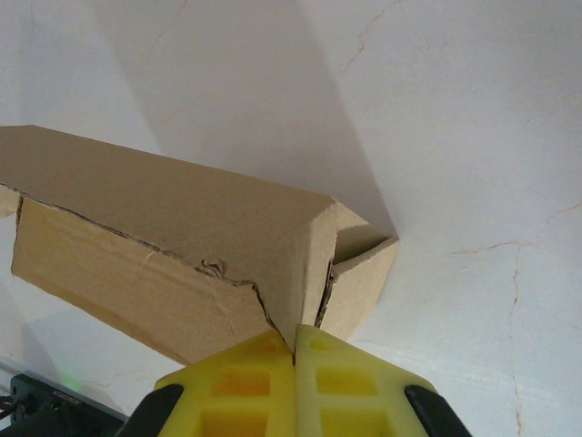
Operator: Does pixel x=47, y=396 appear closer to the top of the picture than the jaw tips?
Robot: no
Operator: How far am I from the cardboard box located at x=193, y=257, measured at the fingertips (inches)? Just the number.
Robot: 1.5
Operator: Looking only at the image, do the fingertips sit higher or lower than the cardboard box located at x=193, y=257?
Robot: lower
